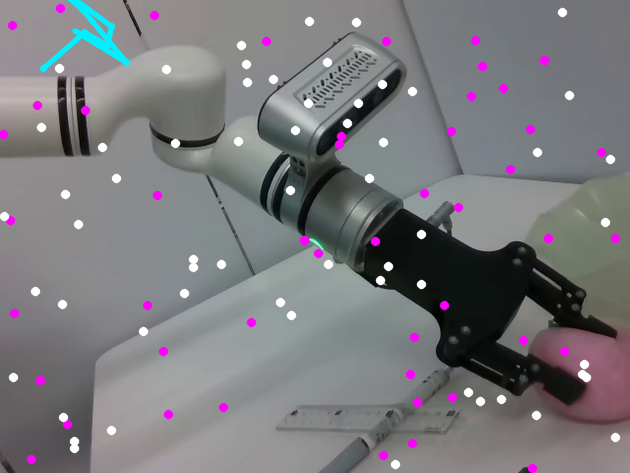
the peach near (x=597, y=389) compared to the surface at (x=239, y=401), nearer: the peach near (x=597, y=389)
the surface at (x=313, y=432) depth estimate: 44.5 cm
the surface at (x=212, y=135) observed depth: 41.4 cm
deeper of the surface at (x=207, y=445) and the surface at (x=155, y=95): the surface at (x=207, y=445)
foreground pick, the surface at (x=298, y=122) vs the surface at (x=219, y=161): the surface at (x=298, y=122)
